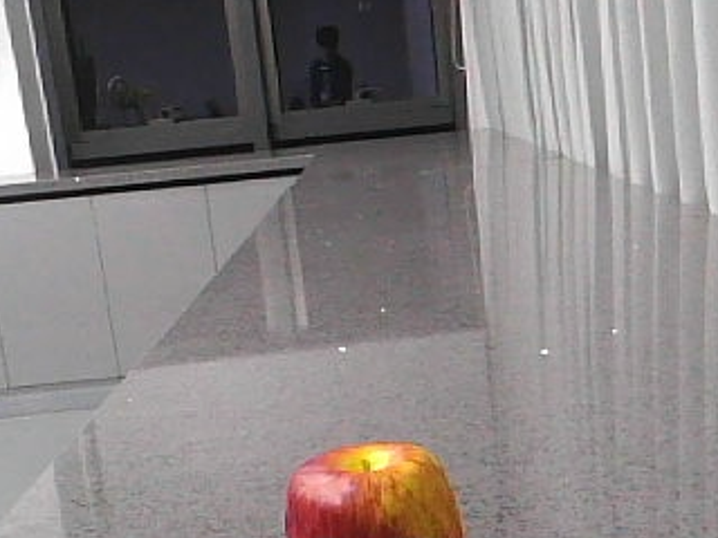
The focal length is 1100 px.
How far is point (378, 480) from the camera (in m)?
0.435
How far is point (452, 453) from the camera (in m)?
0.649
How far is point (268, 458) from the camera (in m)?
0.676
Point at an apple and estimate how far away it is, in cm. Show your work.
Location: (364, 494)
Endpoints: (288, 506), (458, 506)
Span in pixels = 458 − 288 = 170 px
True span ≈ 6.9 cm
Distance from the camera = focal length × true span ÷ span in pixels = 1100 × 6.9 ÷ 170 = 44.6 cm
